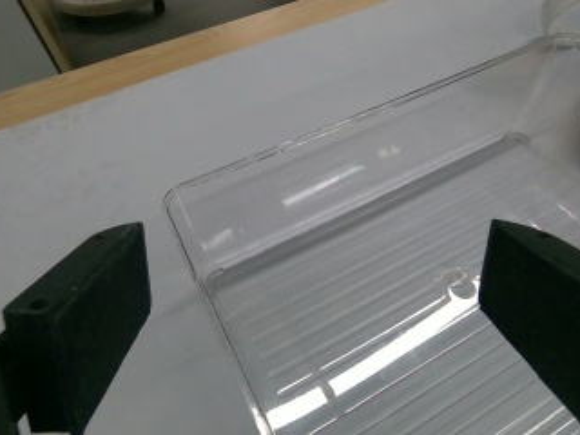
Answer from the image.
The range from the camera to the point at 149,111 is 13.1 inches.
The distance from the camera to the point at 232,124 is 12.5 inches.
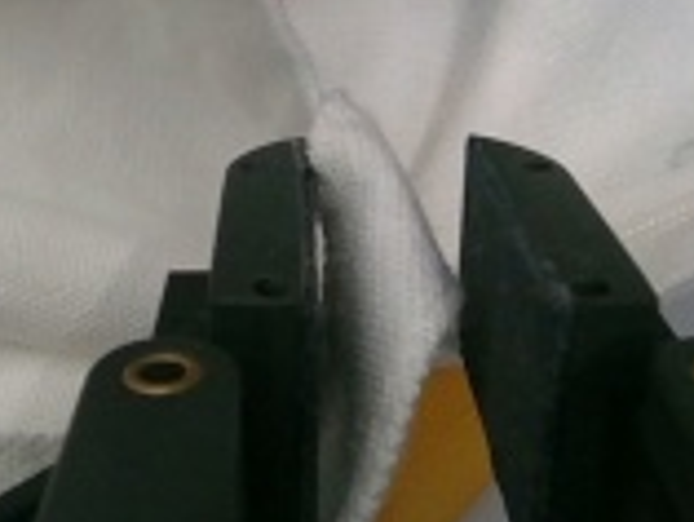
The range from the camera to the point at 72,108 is 4.5 inches.
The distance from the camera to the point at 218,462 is 2.5 inches.
